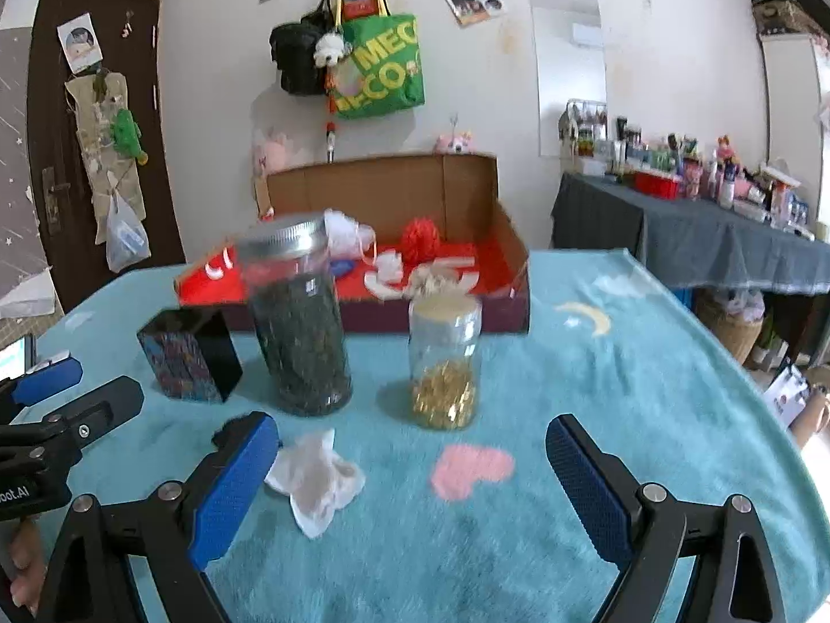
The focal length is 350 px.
<question>What's the camera depth reading for the tall jar seen at (284, 262)? Measure in centimeters. Round it.</question>
<answer>About 18 centimeters.</answer>
<question>How wide is the small jar seen at (446, 322) from the gripper's point of view? Measure in centimeters. Round it.</question>
<answer>The small jar seen at (446, 322): about 4 centimeters.</answer>
<question>longest dimension the small jar seen at (446, 322)
Measure in centimeters. Round it.</question>
<answer>Probably 8 centimeters.</answer>
<question>From the camera, how far is the white tissue seen at (319, 482)? Measure in centimeters. Round it.</question>
<answer>17 centimeters or so.</answer>
<question>how far away is the small jar seen at (446, 322) from the camera in this shot
Measure in centimeters. Round it.</question>
<answer>Somewhere near 18 centimeters.</answer>
